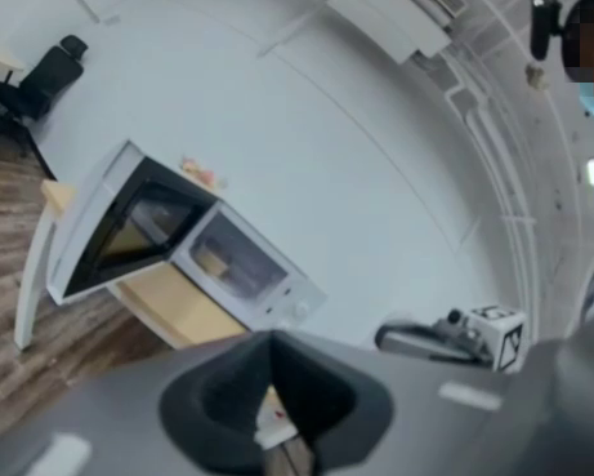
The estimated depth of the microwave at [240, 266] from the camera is 21.4 inches.
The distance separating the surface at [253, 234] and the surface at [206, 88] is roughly 55.0 inches.
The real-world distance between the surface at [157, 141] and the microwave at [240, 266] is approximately 49.4 inches.
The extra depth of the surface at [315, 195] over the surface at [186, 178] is 44.1 inches.
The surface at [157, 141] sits 42.7 inches from the camera.
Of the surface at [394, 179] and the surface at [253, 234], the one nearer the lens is the surface at [253, 234].
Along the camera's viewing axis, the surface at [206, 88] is 45.0 inches out.
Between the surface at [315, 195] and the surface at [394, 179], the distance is 29.1 inches.
